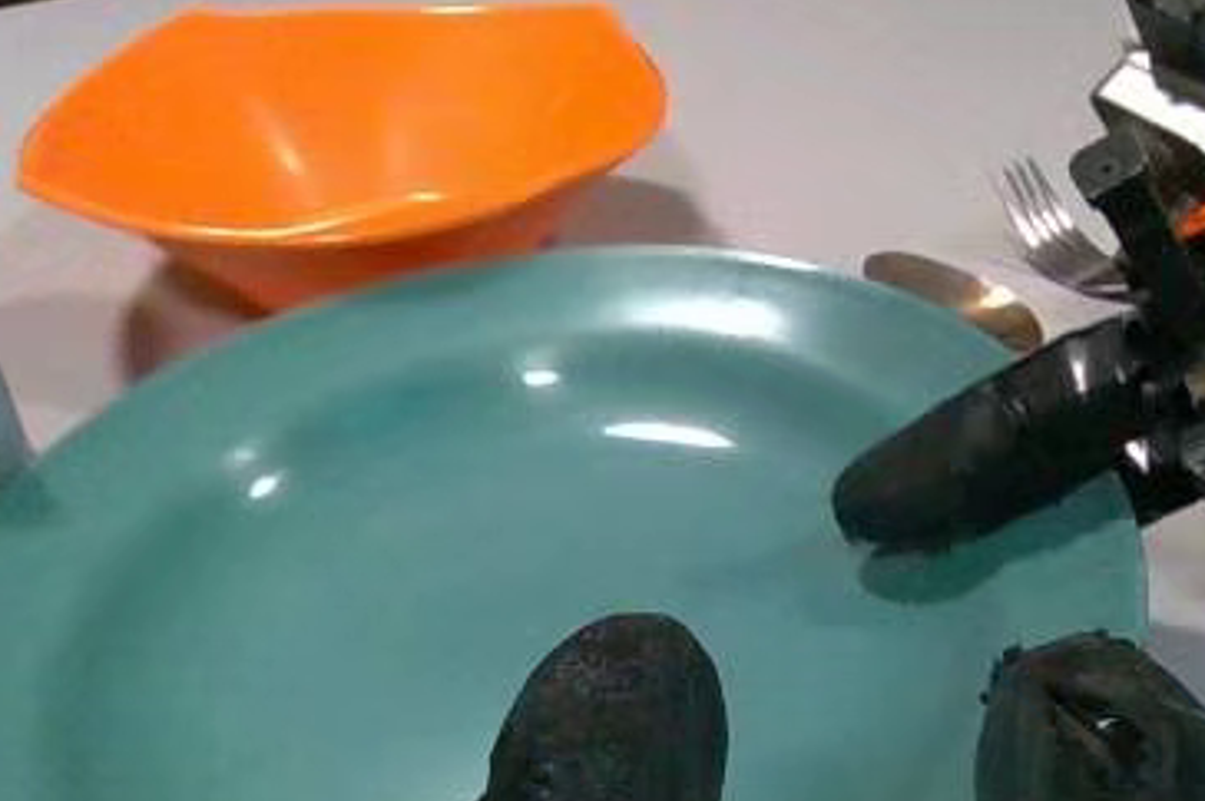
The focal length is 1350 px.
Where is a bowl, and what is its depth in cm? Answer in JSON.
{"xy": [345, 127], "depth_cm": 42.4}
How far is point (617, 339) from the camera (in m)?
0.314
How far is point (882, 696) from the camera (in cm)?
24.7
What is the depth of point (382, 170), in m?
0.426
